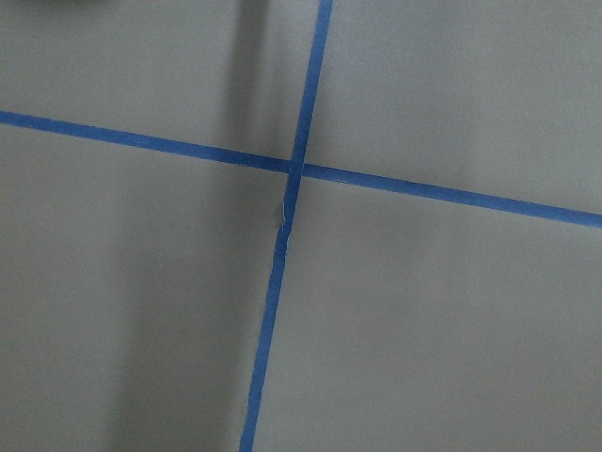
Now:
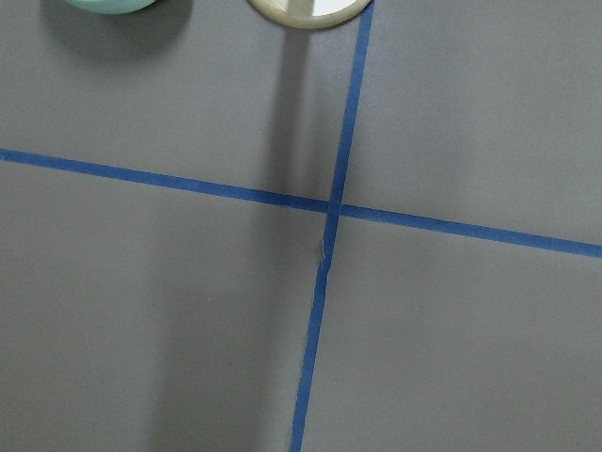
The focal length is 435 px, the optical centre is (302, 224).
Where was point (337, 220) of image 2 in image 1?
[299, 181]
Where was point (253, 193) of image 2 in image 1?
[207, 150]
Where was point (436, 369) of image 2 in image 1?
[401, 340]
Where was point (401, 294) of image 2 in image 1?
[365, 261]
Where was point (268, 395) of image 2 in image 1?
[223, 366]
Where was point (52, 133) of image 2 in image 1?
out of view
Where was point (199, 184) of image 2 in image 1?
[149, 140]
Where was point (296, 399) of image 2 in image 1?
[253, 370]
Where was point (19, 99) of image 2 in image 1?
out of view
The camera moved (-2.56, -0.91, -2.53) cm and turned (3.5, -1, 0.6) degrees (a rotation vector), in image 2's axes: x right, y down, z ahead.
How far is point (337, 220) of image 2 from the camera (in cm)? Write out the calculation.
Match in image 1: (299, 181)
Lens distortion: small
Without the rotation = (299, 181) rotated by (-3.5, 1, -0.6) degrees = (306, 208)
Disparity in x = 306 - 337 = -31 px
Pixels from centre = 306 - 302 = 4 px
Depth = (focal length × move right - pixels from centre × move ahead) / disparity = (435 × (-2.56) - 4 × (-2.53)) / (-31) = (-1113.6 - (-10.12)) / (-31) = -1103.48 / (-31) = 35.6 cm
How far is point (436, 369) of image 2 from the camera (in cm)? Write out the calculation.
Match in image 1: (401, 340)
Lens distortion: small
Without the rotation = (401, 340) rotated by (-3.5, 1, -0.6) degrees = (412, 368)
Disparity in x = 412 - 436 = -24 px
Pixels from centre = 412 - 302 = 110 px
Depth = (focal length × move right - pixels from centre × move ahead) / disparity = (435 × (-2.56) - 110 × (-2.53)) / (-24) = (-1113.6 - (-278.3)) / (-24) = -835.3 / (-24) = 34.8 cm
